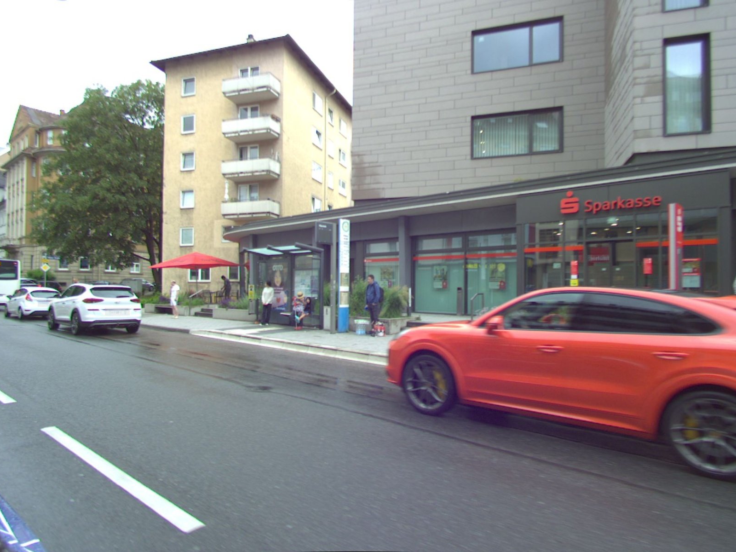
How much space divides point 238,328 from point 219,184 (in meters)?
19.9

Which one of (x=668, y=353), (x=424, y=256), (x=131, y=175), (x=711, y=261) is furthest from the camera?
(x=131, y=175)

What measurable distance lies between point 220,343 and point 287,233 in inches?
447

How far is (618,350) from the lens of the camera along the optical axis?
4.45 m

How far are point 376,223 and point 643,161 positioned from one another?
32.3 feet

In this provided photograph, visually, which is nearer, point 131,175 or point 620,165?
point 620,165

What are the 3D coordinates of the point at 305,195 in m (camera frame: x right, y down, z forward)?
(-4.77, -5.97, 34.67)

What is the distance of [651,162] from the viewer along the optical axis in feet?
43.0

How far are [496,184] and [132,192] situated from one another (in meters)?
30.4

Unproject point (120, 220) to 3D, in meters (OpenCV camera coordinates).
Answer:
(-18.14, -3.98, 33.18)

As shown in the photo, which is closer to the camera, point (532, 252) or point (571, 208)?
point (571, 208)

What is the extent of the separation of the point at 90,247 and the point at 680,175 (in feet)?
119

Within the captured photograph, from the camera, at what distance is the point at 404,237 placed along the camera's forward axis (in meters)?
18.2

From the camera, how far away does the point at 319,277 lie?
15286 mm

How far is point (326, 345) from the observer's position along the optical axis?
11.5m

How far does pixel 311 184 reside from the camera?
35682mm

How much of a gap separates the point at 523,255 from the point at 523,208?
1419 mm

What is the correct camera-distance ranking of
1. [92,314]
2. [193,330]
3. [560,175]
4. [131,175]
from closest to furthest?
[92,314] < [560,175] < [193,330] < [131,175]

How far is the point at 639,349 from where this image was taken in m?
4.35

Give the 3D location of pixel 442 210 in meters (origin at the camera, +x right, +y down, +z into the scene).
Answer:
(2.75, -2.37, 17.16)

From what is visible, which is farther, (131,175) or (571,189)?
(131,175)

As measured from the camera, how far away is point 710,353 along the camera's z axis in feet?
13.2

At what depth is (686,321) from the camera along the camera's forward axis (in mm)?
4246
